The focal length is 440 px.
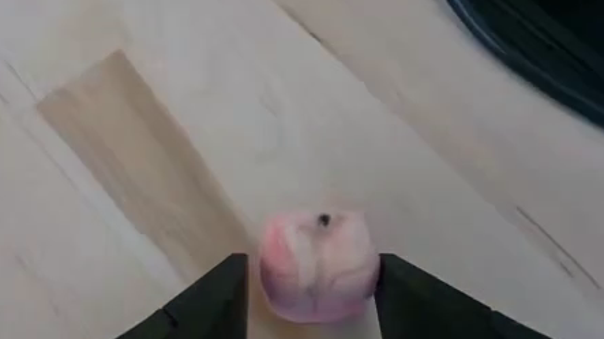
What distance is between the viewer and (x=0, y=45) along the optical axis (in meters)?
0.137

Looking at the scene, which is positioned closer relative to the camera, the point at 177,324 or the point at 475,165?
the point at 177,324

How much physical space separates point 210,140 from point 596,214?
122mm

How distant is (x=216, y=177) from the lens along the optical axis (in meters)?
0.130

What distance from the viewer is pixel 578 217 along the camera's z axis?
0.461ft

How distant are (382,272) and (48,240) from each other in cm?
9.0

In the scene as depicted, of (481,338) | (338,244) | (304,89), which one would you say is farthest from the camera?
(304,89)

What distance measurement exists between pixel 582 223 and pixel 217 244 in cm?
11.2

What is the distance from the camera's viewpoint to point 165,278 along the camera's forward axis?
4.62 inches

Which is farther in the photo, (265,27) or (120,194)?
(265,27)

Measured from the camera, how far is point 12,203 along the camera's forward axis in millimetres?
119

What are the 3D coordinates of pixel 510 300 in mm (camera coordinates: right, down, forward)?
(60, 38, 128)

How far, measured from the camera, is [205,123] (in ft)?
0.446

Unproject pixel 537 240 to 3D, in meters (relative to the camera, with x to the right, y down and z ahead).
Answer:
(0.071, 0.022, 0.136)

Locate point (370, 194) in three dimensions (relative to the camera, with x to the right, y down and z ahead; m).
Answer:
(0.020, 0.008, 0.134)

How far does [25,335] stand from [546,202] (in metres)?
0.155

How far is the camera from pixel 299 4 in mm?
157

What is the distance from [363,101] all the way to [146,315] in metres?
0.092

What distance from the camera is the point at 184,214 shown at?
0.408 feet

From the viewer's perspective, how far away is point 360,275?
0.102 m

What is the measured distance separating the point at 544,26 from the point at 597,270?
8.6cm

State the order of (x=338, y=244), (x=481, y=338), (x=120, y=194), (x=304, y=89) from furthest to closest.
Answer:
(x=304, y=89)
(x=120, y=194)
(x=338, y=244)
(x=481, y=338)
